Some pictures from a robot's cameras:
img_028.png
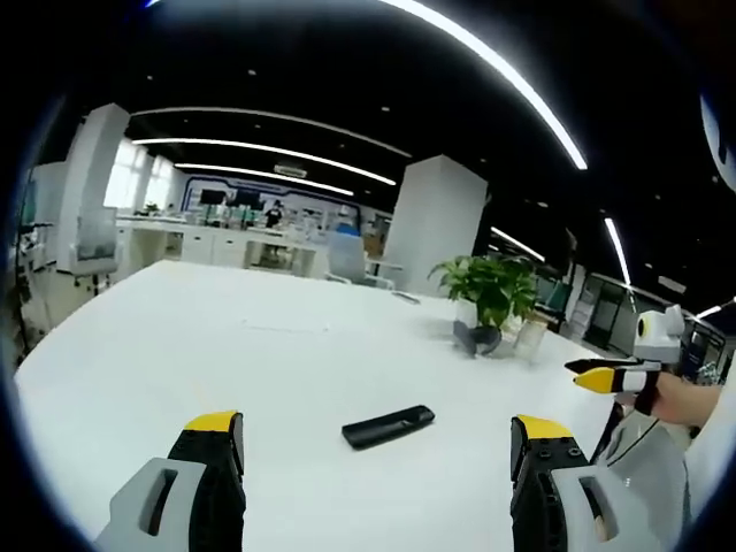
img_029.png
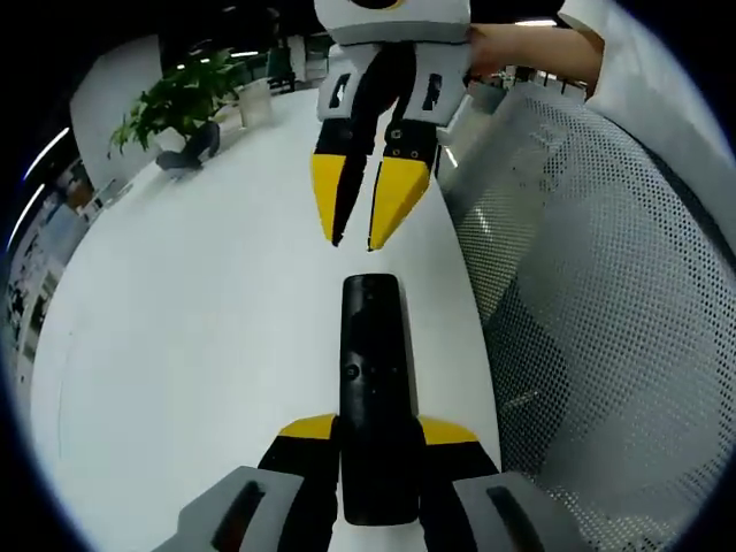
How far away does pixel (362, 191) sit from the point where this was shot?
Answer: about 25.9 cm
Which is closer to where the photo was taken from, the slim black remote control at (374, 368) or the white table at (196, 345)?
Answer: the slim black remote control
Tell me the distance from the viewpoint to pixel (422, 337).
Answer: about 15.8 cm
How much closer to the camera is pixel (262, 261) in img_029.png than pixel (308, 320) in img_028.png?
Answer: 43.3 cm
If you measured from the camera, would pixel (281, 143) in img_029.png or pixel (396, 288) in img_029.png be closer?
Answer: pixel (396, 288) in img_029.png
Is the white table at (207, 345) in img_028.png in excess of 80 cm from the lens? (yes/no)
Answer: no
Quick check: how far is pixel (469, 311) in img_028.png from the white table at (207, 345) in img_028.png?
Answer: about 74.2 cm
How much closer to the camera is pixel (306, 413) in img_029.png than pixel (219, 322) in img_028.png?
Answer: 33.1 cm
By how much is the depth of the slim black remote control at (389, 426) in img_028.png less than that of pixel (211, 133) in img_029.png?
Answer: 4.9 cm
